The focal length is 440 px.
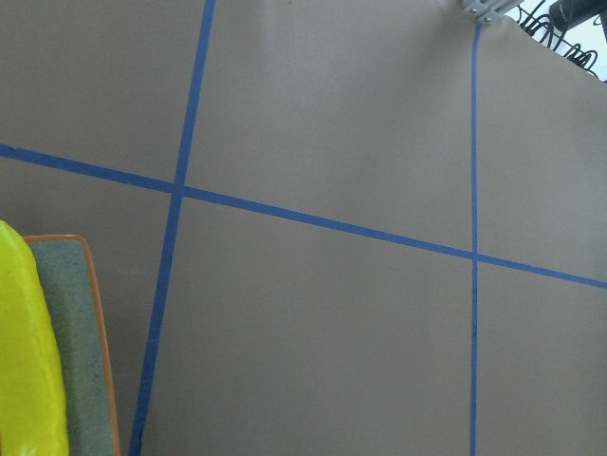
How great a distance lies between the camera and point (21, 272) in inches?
11.02

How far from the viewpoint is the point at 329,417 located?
456 millimetres

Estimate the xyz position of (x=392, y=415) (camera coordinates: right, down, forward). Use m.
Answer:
(0.099, 0.208, 0.493)

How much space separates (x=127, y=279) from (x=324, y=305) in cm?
20.1

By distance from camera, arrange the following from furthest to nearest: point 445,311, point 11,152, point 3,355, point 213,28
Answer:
point 445,311 → point 213,28 → point 11,152 → point 3,355

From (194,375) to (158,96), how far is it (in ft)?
0.861

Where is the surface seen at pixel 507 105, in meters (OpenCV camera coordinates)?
(0.317, -0.192, 0.683)

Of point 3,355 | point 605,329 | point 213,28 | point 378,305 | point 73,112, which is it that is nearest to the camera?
point 3,355

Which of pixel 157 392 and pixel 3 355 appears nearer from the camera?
pixel 3 355

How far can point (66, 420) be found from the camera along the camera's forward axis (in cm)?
30.7

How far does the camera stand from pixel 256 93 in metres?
0.471

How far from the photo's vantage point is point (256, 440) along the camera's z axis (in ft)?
1.362

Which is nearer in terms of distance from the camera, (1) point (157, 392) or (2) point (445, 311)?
(1) point (157, 392)

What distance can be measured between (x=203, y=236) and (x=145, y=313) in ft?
0.286

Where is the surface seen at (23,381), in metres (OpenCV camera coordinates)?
(-0.178, 0.096, 0.279)

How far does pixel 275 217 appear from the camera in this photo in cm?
46.0

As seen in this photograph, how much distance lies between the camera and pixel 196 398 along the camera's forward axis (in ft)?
1.295

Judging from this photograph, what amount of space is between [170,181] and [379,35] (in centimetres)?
34.4

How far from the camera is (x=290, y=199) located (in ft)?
1.549

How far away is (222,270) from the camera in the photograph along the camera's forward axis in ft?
1.391

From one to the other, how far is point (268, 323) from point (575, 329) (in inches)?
20.42

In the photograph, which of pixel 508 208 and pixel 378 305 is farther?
pixel 508 208

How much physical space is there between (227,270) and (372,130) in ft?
0.833
